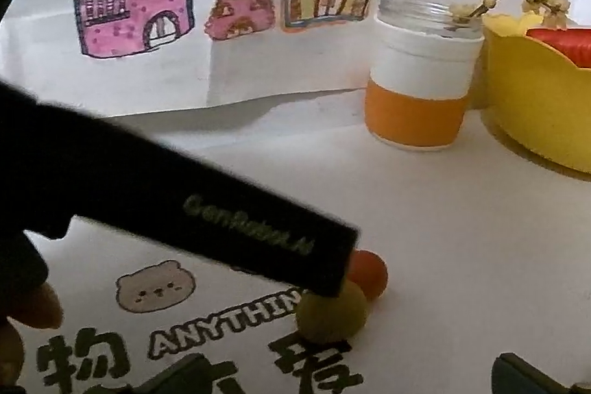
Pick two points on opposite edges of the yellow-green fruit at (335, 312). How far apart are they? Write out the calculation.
Physical size ≈ 2.9 cm
Edge pixels: (297, 323), (367, 304)
Apparent size = sqrt((367 - 297)^2 + (323 - 304)^2) = 73 px
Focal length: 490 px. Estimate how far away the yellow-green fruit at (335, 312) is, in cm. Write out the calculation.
Distance from the camera = focal length * physical size / apparent size = 490 * 2.9 / 73 = 19.5 cm
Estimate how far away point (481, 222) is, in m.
0.29
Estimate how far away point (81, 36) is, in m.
0.24
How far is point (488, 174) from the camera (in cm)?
34.5
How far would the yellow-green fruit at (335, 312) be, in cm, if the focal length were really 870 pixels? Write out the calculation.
Distance from the camera = focal length * physical size / apparent size = 870 * 2.9 / 73 = 34.6 cm
